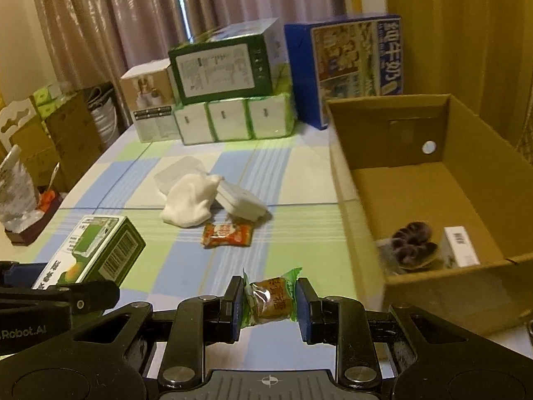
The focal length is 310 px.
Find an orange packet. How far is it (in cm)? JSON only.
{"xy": [227, 235], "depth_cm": 42.5}
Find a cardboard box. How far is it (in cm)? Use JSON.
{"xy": [457, 189], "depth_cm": 43.4}
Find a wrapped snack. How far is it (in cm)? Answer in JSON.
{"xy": [270, 299], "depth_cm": 13.5}
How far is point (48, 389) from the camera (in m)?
0.043
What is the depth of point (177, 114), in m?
0.636
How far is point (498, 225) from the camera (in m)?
0.332
